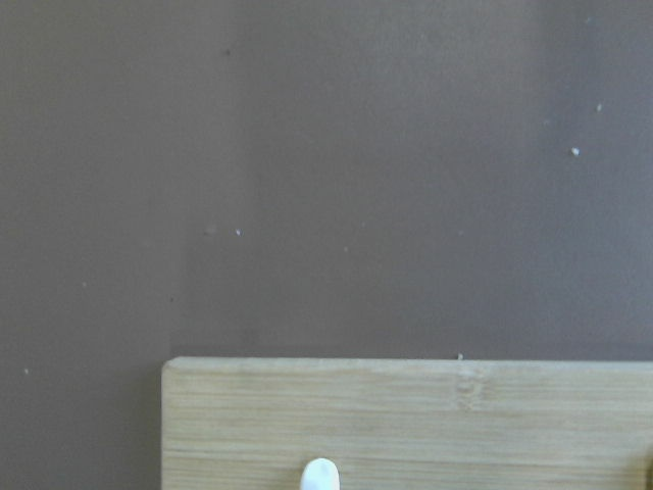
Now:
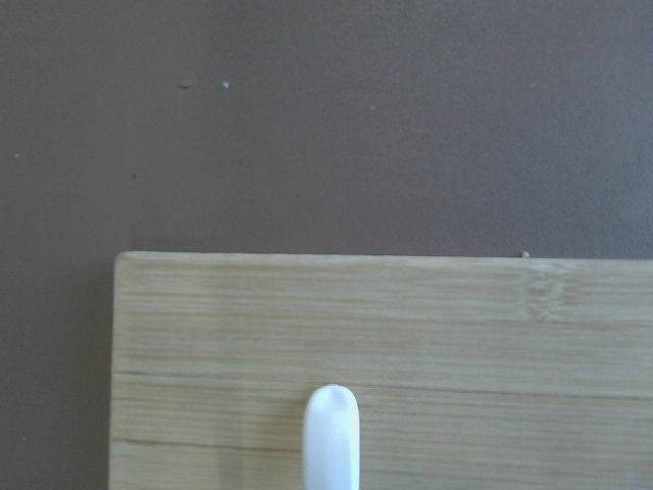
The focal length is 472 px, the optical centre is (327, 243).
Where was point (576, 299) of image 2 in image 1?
[491, 395]
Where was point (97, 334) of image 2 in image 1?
[147, 417]
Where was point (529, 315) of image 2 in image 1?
[458, 407]
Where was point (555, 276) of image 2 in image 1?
[475, 378]
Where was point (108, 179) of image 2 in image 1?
[153, 301]
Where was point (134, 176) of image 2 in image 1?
[172, 298]
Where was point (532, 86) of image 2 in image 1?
[461, 232]
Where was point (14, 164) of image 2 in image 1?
[82, 290]
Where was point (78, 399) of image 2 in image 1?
[133, 466]
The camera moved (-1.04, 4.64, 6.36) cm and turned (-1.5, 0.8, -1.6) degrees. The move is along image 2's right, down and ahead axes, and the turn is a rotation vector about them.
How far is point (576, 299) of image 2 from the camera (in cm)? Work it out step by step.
Match in image 1: (491, 395)
Lens distortion: small
With the camera's turn undone = (491, 395) rotated by (1.5, -0.8, 1.6) degrees = (478, 385)
Shift in x = 478 − 576 = -98 px
Pixels from centre = 478 − 327 = 151 px
Depth = (focal length × move right − pixels from centre × move ahead) / shift = (472 × (-1.04) − 151 × 6.36) / (-98) = (-490.88 − 960.36) / (-98) = -1451.24 / (-98) = 14.8 cm
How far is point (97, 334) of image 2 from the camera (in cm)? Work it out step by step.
Match in image 1: (147, 417)
Lens distortion: small
With the camera's turn undone = (147, 417) rotated by (1.5, -0.8, 1.6) degrees = (136, 399)
Shift in y = 399 − 334 = 65 px
Pixels from centre = 399 − 243 = 156 px
Depth = (focal length × move down − pixels from centre × move ahead) / shift = (472 × 4.64 − 156 × 6.36) / 65 = (2190.08 − 992.16) / 65 = 1197.92 / 65 = 18.4 cm
